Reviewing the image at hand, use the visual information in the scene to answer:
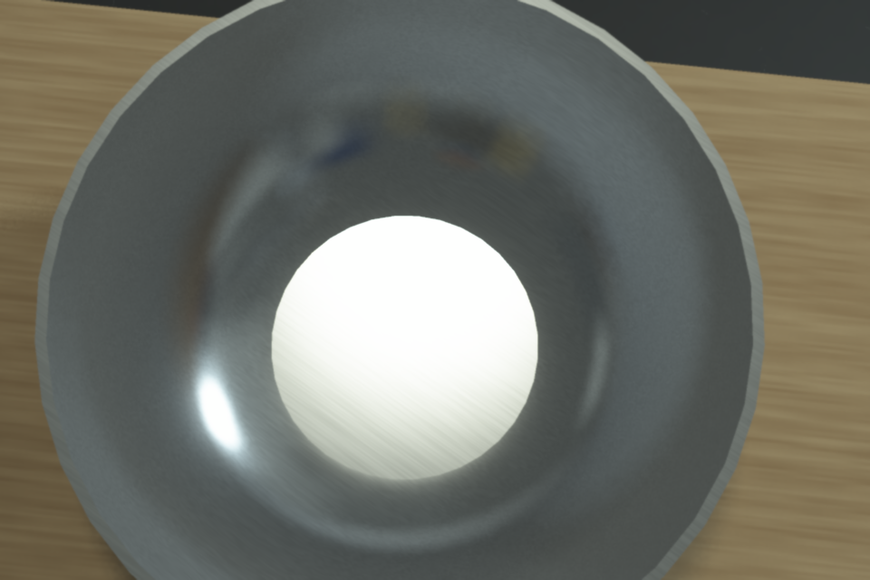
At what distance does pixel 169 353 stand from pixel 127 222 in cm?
4.0

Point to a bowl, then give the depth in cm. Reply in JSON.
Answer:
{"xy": [400, 303], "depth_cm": 44.3}

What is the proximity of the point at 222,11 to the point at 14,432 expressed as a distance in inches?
39.10

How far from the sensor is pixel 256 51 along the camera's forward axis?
414mm

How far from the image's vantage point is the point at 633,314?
42.7cm

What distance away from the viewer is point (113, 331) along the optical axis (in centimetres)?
41.1

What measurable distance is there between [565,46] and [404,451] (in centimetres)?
12.6

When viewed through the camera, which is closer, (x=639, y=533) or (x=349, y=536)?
(x=639, y=533)

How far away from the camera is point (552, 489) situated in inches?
16.66

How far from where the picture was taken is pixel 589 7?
4.535 feet

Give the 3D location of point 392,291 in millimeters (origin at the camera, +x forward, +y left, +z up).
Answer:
(444, 13, 0)

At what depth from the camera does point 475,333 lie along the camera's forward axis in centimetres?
44.1

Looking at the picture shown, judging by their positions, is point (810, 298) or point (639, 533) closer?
point (639, 533)

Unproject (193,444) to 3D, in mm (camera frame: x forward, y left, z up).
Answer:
(420, 69, -44)

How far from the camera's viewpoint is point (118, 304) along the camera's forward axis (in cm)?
41.3

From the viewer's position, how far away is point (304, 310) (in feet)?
1.45

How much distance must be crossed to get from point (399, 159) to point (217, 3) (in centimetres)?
98.5
